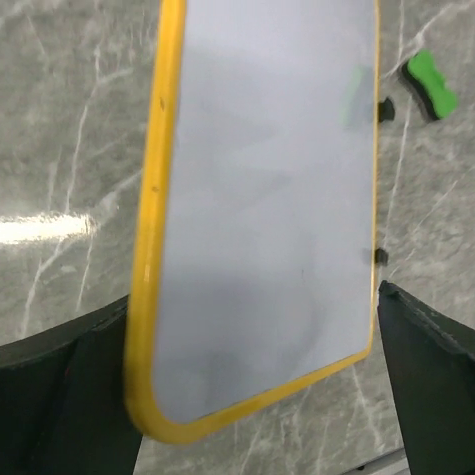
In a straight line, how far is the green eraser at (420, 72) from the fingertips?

Approx. 36.0 cm.

